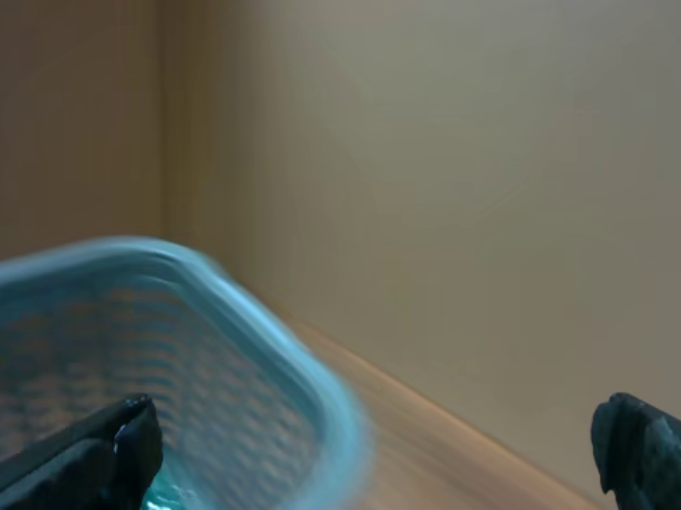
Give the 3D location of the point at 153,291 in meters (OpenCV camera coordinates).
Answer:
(-0.168, 0.033, 0.433)

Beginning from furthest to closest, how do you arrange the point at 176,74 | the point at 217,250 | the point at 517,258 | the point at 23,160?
the point at 217,250 → the point at 176,74 → the point at 23,160 → the point at 517,258

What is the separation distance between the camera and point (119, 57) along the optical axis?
689 millimetres

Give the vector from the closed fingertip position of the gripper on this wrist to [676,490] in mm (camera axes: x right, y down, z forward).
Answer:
(47, 5, -25)

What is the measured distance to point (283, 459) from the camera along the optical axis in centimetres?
37.1

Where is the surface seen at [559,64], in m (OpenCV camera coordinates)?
(0.219, -0.191, 0.440)

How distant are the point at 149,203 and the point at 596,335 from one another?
0.72 meters

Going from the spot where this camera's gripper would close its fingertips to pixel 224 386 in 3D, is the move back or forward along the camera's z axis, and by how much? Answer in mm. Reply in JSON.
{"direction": "forward", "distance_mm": 317}

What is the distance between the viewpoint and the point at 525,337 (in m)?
0.57

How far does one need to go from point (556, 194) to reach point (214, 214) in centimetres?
59.4

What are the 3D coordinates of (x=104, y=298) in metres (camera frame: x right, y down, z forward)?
(-0.206, 0.038, 0.424)

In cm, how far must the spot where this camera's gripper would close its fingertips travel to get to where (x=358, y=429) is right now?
23.0

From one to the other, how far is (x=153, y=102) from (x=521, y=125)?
0.57m

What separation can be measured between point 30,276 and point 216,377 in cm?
16.3

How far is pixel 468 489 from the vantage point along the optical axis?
1.925 feet

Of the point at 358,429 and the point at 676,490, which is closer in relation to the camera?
the point at 676,490

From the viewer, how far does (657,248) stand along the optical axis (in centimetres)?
44.1

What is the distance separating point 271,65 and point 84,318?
424mm

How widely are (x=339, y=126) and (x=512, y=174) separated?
24.5 centimetres

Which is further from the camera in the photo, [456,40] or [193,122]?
[193,122]

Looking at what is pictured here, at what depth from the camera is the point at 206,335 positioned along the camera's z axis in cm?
41.6

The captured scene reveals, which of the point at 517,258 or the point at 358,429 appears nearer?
the point at 358,429

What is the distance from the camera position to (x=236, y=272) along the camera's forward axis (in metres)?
0.88

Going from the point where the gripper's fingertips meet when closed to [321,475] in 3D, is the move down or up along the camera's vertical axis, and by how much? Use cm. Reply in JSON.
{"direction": "down", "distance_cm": 9.7}

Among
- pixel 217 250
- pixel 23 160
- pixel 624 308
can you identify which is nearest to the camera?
pixel 624 308

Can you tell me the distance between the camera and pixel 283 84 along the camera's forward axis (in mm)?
662

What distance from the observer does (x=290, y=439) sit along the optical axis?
14.05 inches
